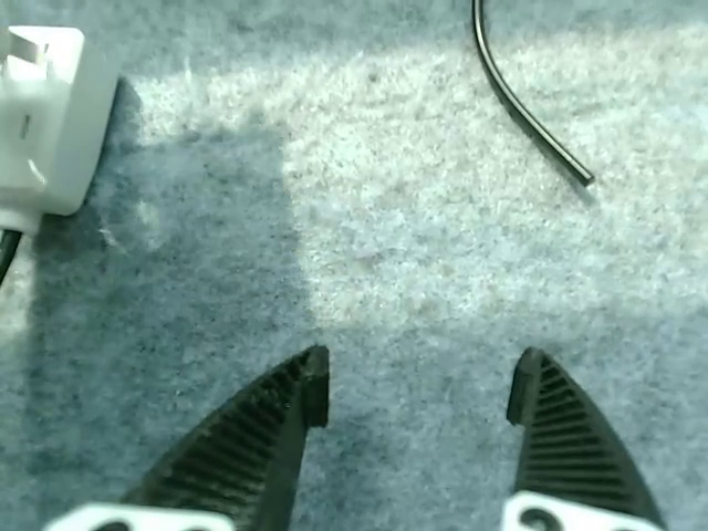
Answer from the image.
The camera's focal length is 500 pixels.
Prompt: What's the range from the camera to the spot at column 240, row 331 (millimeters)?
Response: 139 millimeters.

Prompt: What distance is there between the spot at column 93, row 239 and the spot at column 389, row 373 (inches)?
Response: 3.7 inches.

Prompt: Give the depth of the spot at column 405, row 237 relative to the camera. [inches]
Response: 5.6 inches.

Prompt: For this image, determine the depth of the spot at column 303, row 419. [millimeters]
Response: 110 millimeters.

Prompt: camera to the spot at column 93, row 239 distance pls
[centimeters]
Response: 14.4 centimeters.

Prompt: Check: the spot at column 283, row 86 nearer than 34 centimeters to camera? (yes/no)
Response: Yes.

